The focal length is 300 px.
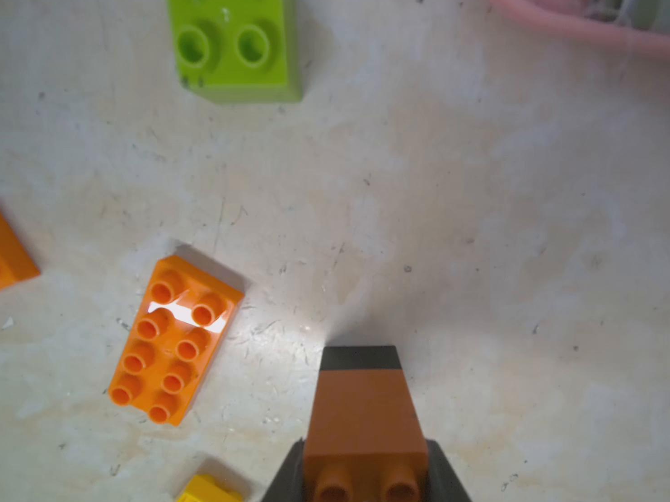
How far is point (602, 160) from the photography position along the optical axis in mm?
102

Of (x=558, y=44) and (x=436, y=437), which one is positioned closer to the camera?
(x=558, y=44)

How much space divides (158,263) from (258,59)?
7.7 centimetres

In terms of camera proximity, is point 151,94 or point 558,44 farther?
point 151,94

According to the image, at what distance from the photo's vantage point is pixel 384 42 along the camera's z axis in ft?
0.342

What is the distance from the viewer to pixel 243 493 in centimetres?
15.5

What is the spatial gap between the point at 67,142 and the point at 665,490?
0.979 feet

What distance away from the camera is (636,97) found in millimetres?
96

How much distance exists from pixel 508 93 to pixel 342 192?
0.215 feet

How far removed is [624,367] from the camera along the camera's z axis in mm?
116

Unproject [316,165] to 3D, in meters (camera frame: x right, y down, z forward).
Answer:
(-0.006, -0.029, 0.116)

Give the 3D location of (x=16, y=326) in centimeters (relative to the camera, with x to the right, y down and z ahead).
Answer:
(-13.8, 3.1, 14.7)

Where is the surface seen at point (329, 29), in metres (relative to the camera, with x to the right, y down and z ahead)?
(-0.001, -0.067, 0.106)

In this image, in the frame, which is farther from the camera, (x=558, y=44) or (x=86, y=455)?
(x=86, y=455)

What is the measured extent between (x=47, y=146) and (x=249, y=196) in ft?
0.245

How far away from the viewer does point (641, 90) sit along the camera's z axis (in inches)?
3.76

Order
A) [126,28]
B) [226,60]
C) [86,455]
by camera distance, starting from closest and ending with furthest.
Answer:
1. [226,60]
2. [126,28]
3. [86,455]

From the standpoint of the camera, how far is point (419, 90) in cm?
10.5

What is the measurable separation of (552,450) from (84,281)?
220 millimetres

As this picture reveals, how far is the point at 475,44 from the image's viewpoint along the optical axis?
10.0cm

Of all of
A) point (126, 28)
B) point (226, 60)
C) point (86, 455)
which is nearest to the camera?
point (226, 60)

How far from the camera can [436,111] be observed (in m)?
0.106

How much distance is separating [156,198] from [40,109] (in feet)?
0.150
